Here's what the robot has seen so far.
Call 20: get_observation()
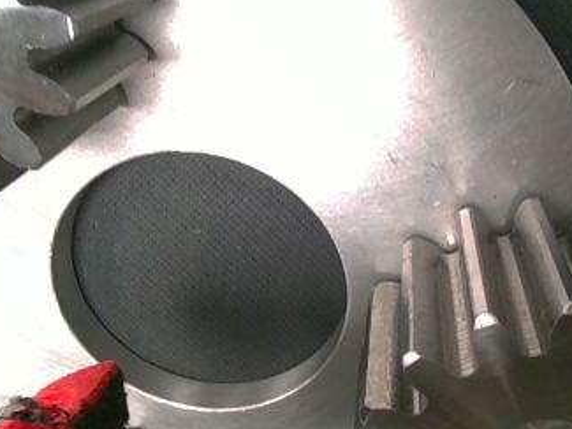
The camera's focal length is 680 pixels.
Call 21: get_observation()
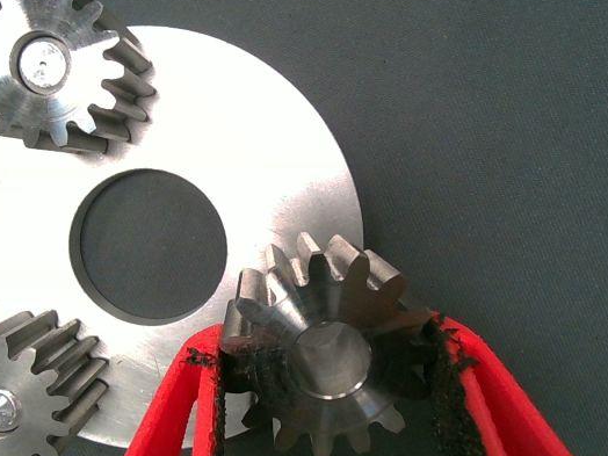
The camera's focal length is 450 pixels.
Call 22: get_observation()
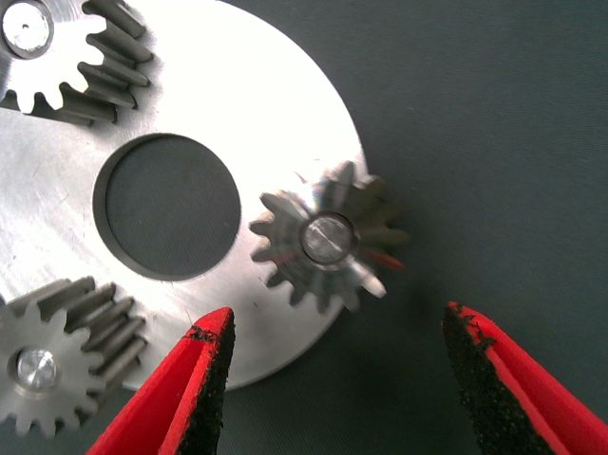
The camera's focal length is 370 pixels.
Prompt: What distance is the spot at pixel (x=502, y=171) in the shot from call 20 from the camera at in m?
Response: Roughly 0.096 metres.

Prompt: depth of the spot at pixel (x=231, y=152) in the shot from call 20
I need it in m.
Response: Roughly 0.103 metres.

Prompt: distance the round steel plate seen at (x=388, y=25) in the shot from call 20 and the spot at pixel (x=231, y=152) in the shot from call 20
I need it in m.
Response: Roughly 0.030 metres.

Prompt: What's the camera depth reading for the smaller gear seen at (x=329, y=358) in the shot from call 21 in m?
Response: Roughly 0.086 metres.

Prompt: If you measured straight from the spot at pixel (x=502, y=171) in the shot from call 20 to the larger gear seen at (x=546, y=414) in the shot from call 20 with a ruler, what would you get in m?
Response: Roughly 0.035 metres.

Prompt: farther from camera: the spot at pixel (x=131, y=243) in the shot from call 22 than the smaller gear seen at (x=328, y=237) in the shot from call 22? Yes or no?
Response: Yes.

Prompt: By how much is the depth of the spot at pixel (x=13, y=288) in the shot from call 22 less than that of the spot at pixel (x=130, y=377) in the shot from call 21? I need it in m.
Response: 0.021 metres.

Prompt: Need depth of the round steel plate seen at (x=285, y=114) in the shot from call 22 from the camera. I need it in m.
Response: Roughly 0.115 metres.

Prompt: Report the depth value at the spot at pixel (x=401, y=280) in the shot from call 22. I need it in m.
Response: Roughly 0.130 metres.

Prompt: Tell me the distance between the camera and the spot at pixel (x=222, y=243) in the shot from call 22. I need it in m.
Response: Roughly 0.127 metres.

